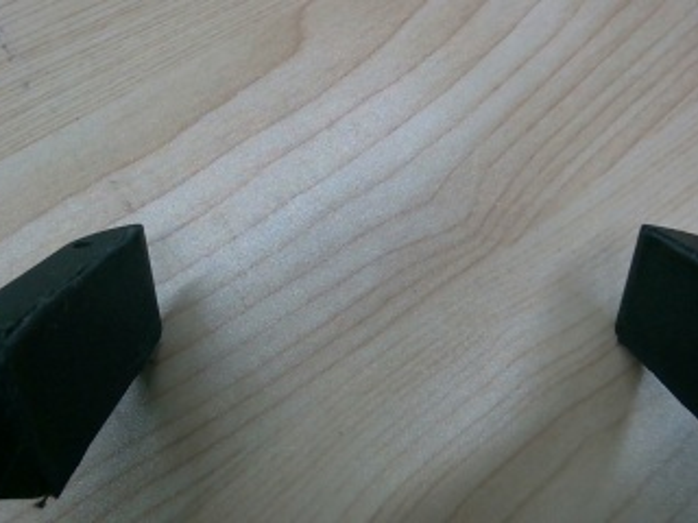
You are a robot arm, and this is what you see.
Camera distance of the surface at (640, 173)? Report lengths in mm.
110 millimetres

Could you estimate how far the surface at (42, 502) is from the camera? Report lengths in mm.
84 millimetres

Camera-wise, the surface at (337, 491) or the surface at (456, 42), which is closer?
the surface at (337, 491)

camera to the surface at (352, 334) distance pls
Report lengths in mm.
98 millimetres

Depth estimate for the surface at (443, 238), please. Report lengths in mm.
105 millimetres

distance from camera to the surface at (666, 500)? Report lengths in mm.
88 millimetres

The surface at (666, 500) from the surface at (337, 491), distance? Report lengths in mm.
62 millimetres

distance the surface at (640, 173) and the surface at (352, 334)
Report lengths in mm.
79 millimetres

